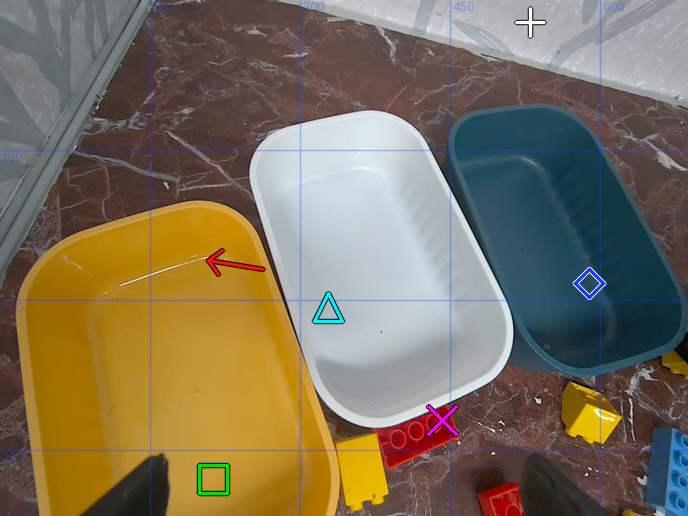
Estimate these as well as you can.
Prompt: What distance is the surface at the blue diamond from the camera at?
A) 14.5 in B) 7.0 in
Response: A) 14.5 in

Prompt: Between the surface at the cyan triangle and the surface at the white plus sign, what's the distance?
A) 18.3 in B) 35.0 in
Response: A) 18.3 in

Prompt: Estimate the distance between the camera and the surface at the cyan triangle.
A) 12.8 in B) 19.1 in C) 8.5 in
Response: A) 12.8 in

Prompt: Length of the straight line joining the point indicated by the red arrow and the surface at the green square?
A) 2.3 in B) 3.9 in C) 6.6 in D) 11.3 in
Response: C) 6.6 in

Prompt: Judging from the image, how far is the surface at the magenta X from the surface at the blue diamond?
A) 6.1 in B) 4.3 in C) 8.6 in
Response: C) 8.6 in

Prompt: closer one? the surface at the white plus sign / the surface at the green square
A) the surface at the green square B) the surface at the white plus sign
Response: A) the surface at the green square

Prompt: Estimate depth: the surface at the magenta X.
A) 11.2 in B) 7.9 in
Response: A) 11.2 in

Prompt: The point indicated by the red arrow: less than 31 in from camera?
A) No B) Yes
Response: B) Yes

